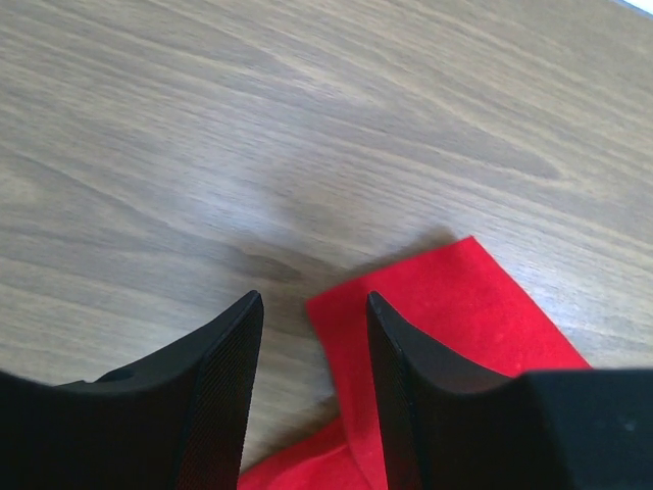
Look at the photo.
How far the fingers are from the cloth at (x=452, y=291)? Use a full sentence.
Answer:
The gap between the jaw tips and the cloth is about 0.058 m.
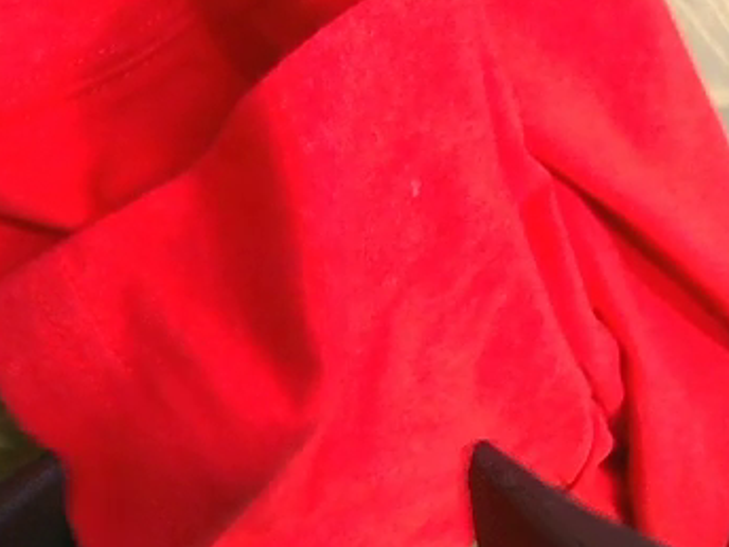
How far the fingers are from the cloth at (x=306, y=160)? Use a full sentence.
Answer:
The gap between the jaw tips and the cloth at (x=306, y=160) is about 0.053 m.
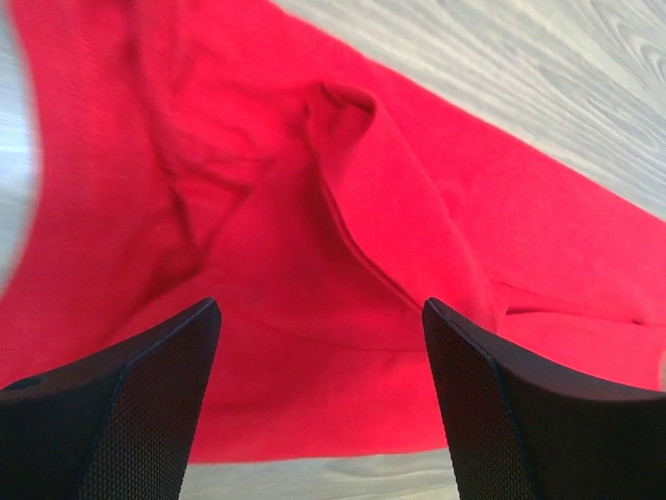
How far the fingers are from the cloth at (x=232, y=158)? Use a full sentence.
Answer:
The gap between the jaw tips and the cloth is about 0.097 m.
